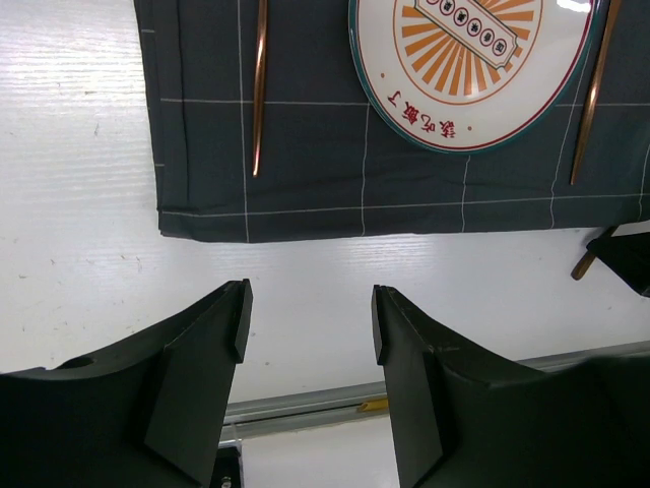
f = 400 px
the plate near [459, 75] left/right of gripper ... right
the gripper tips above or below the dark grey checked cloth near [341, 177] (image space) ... below
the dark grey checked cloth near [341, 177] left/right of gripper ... right
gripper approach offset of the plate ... 0.227 meters
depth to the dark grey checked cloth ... 0.333 meters
